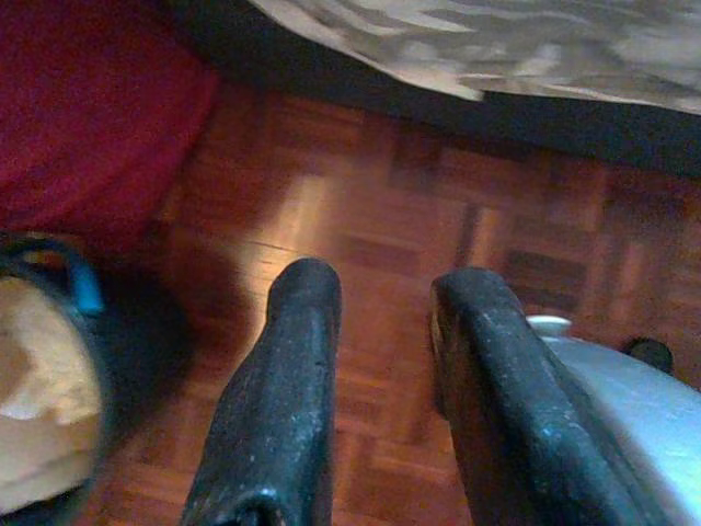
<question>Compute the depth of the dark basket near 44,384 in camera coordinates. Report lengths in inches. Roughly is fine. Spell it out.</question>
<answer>twenty inches</answer>
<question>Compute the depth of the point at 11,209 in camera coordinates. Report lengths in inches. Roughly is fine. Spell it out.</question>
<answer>seventeen inches</answer>
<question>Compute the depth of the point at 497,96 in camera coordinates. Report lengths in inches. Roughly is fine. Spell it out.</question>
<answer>eighteen inches</answer>
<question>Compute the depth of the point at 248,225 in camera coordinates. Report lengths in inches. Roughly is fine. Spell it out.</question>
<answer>twenty-six inches</answer>
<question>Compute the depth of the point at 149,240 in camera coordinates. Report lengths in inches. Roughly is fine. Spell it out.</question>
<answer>twenty-six inches</answer>
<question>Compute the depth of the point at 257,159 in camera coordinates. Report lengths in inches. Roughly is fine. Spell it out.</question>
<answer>twenty-six inches</answer>
